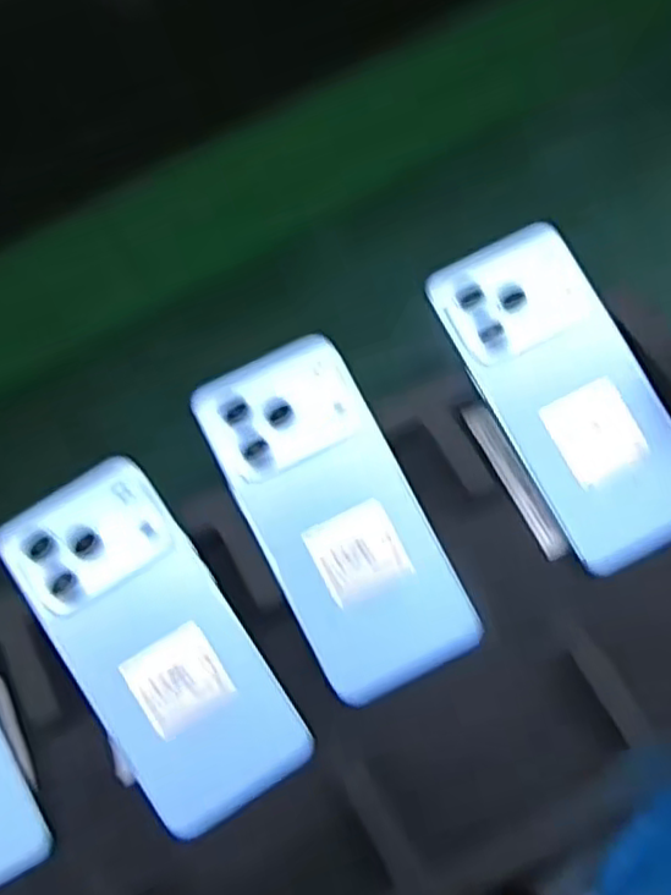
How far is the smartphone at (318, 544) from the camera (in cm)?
37.4
